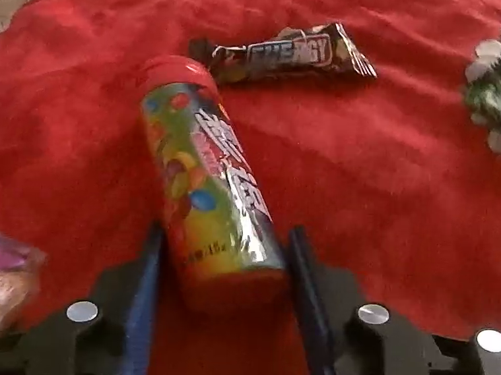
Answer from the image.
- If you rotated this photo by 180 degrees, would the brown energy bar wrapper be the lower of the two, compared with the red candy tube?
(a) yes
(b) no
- a
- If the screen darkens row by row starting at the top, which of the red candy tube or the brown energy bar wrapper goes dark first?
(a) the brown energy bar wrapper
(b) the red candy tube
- a
